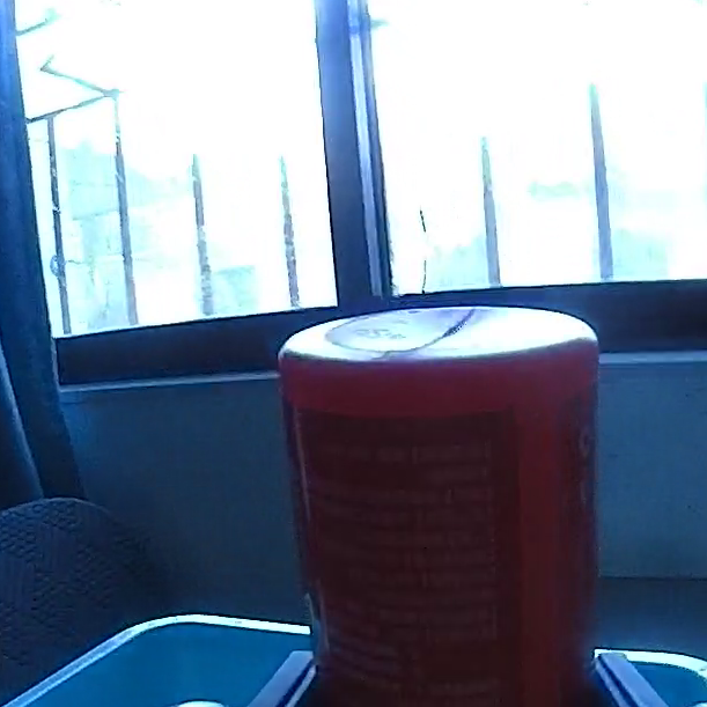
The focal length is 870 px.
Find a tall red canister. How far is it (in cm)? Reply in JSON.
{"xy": [435, 429], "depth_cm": 9.4}
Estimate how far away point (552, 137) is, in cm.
103.0
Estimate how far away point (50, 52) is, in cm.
115.3
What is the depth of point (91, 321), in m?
1.28
